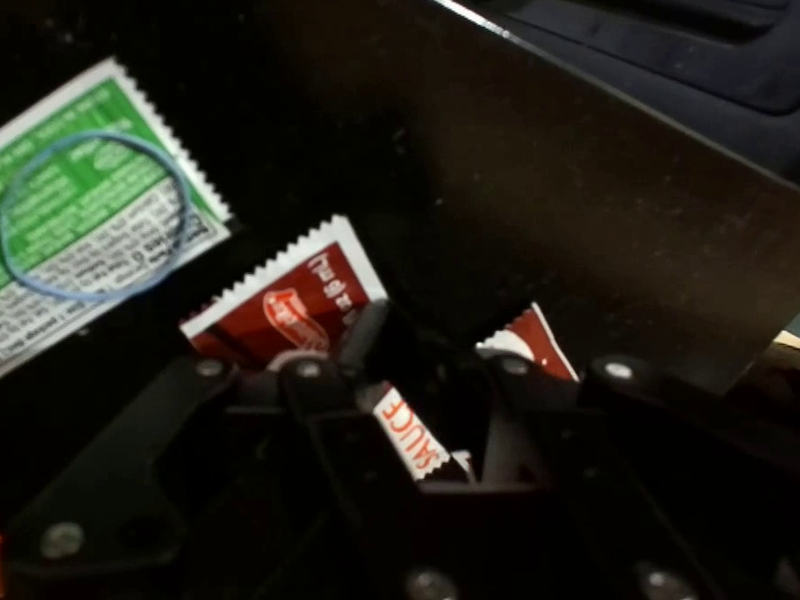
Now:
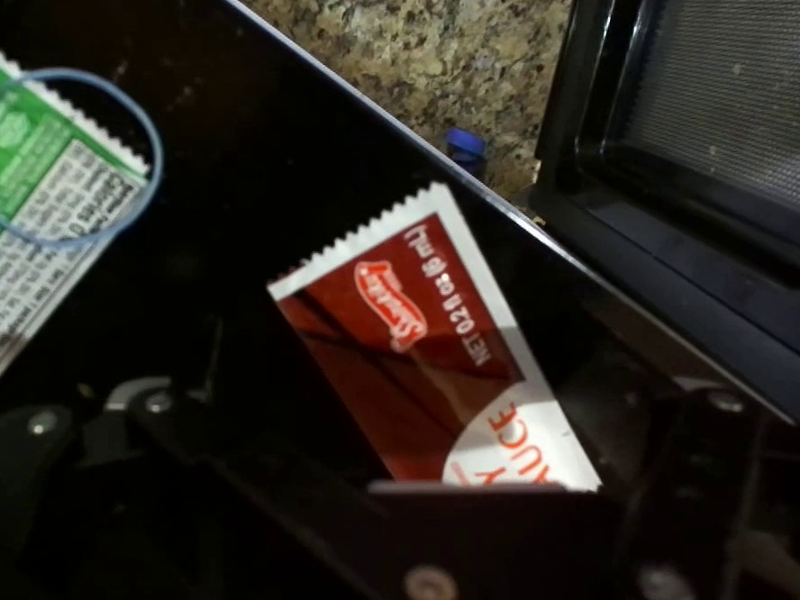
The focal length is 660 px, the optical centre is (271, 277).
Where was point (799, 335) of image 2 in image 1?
[746, 88]
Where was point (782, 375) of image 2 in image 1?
[734, 132]
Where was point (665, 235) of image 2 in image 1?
[594, 21]
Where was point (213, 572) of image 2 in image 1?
on the gripper
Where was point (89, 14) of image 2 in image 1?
out of view
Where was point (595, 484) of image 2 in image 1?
hidden
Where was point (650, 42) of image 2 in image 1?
out of view
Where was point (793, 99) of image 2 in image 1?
out of view
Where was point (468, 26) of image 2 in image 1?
out of view
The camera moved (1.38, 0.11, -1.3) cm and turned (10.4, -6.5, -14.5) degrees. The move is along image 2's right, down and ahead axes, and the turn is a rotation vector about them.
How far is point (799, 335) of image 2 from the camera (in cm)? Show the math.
In image 1: (746, 88)
Lens distortion: small
Corrected for the turn = (746, 88) rotated by (-10.4, 6.5, 14.5) degrees = (879, 342)
Disparity in x = 879 - 799 = 80 px
Pixels from centre = 879 - 271 = 608 px
Depth = (focal length * move right - pixels from centre * move ahead) / disparity = (660 * 1.38 - 608 * (-1.3)) / 80 = (910.8 - (-790.4)) / 80 = 1701.2 / 80 = 21.3 cm
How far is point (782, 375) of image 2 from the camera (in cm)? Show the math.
In image 1: (734, 132)
Lens distortion: small
Corrected for the turn = (734, 132) rotated by (-10.4, 6.5, 14.5) degrees = (860, 385)
Disparity in x = 860 - 782 = 78 px
Pixels from centre = 860 - 271 = 589 px
Depth = (focal length * move right - pixels from centre * move ahead) / disparity = (660 * 1.38 - 589 * (-1.3)) / 78 = (910.8 - (-765.7)) / 78 = 1676.5 / 78 = 21.5 cm
